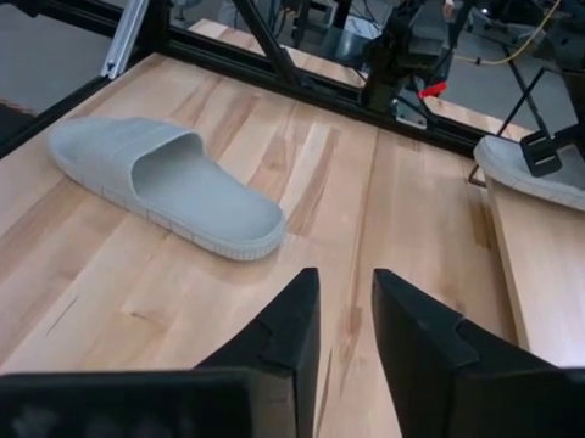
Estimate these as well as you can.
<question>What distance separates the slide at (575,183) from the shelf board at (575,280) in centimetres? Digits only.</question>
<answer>12.7</answer>
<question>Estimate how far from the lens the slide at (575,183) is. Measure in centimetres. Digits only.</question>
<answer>44.9</answer>
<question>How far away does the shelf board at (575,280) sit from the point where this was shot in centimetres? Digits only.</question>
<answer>39.5</answer>
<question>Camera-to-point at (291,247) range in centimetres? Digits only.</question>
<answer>41.0</answer>
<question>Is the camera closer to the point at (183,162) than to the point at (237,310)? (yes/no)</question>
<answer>no</answer>
